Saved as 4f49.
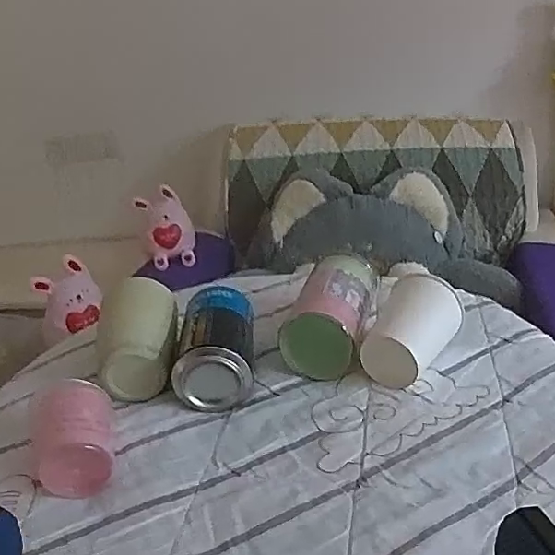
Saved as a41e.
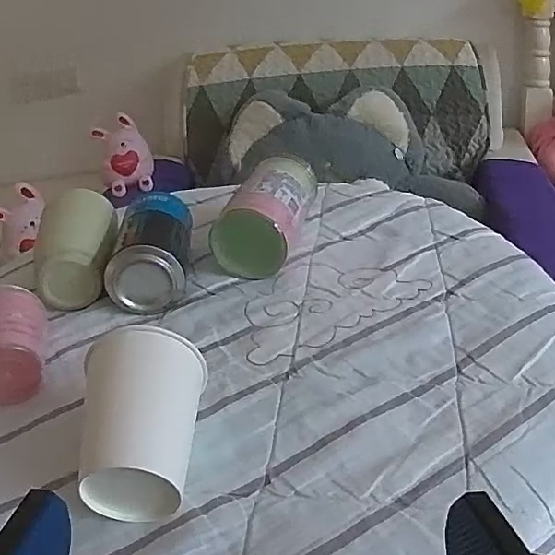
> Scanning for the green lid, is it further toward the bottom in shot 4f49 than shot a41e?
Yes
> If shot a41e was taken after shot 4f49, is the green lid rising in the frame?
Yes
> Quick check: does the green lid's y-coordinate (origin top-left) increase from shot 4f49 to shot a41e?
No
